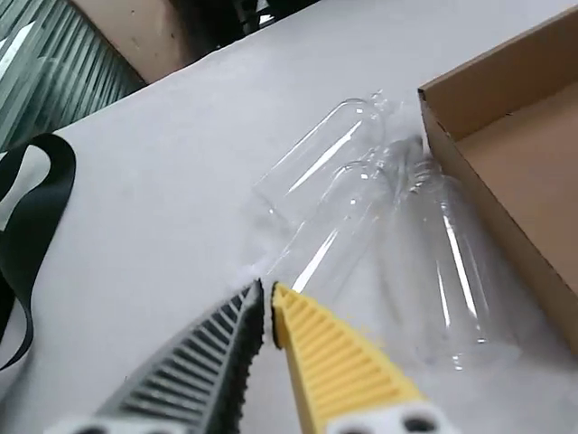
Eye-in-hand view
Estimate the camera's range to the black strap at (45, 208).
~41.1 centimetres.
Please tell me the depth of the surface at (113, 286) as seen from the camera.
~32.5 centimetres.
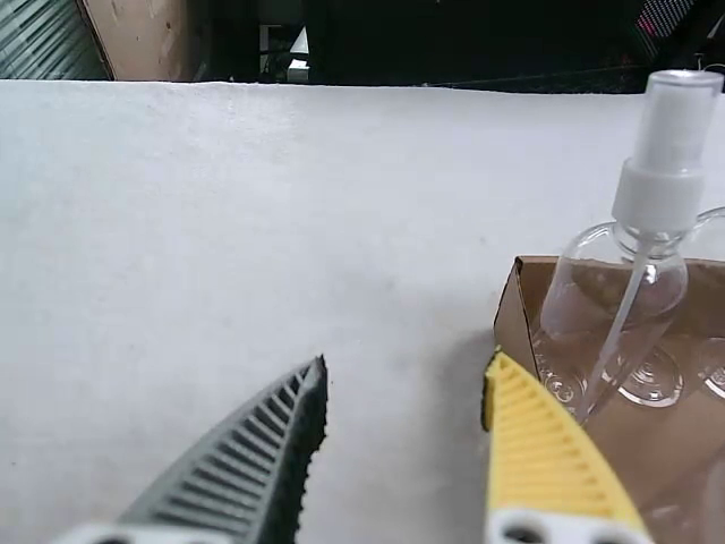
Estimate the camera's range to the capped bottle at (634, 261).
~16.3 centimetres.
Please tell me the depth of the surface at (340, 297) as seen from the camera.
~27.9 centimetres.
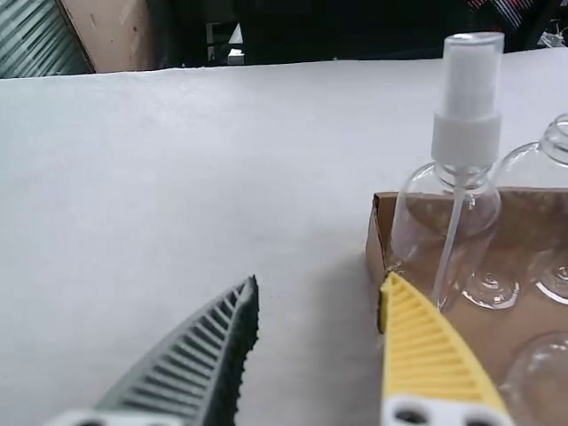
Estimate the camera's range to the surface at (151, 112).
~37.8 centimetres.
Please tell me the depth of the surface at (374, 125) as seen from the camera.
~35.6 centimetres.
